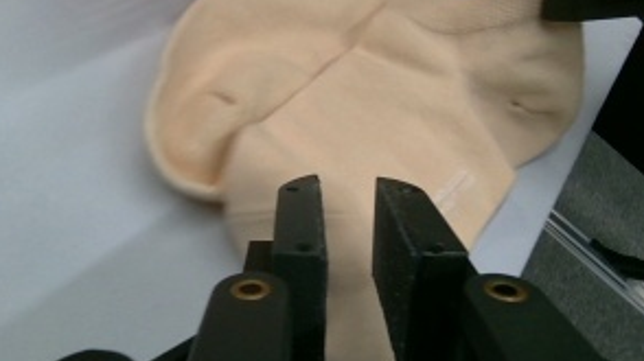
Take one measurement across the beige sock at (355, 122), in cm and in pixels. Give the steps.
True span ≈ 13.0 cm
Endpoints: (188, 14), (491, 211)
Span in the image = √((491 − 188)² + (211 − 14)²) = 361 px
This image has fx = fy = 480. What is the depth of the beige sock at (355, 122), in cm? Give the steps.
Distance from the camera = focal length × true span / span in the image = 480 × 13.0 / 361 = 17.3 cm
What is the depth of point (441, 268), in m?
0.076
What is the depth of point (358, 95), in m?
0.177
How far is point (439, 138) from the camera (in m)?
0.181
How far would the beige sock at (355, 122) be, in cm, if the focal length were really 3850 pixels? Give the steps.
Distance from the camera = focal length × true span / span in the image = 3850 × 13.0 / 361 = 138.6 cm
